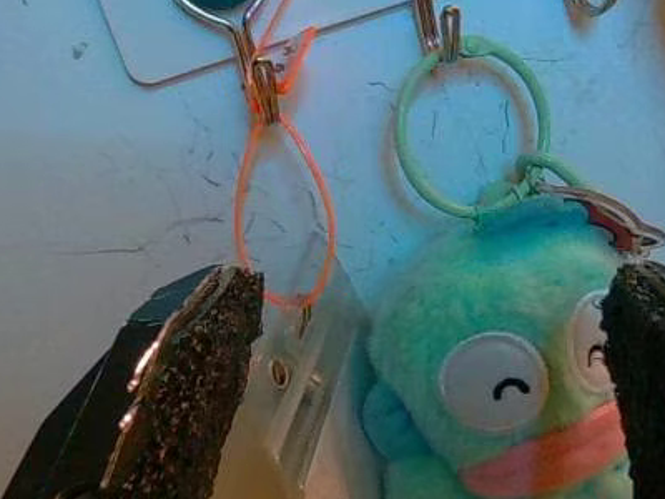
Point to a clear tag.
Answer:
[301, 406]

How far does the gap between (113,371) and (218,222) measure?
0.076 meters

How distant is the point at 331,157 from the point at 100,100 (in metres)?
0.051

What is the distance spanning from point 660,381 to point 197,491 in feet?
0.198

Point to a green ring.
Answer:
(471, 125)

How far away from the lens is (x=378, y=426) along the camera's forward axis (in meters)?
0.150

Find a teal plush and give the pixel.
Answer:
(516, 423)

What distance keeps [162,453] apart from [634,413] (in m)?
0.064

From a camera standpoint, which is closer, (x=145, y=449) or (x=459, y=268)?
(x=145, y=449)

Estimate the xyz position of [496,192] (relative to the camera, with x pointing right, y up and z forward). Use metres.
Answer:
(0.040, 0.014, 0.164)

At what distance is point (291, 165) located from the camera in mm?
154

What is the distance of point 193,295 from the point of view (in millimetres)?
95

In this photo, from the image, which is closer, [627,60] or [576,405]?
[576,405]

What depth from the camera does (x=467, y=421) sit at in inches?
5.44

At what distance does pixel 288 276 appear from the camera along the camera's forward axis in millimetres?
159

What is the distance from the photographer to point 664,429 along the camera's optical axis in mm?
86

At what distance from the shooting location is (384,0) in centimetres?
15.0

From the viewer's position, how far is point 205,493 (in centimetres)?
9.1

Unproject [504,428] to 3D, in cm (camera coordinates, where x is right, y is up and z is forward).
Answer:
(3.5, -3.6, 13.8)
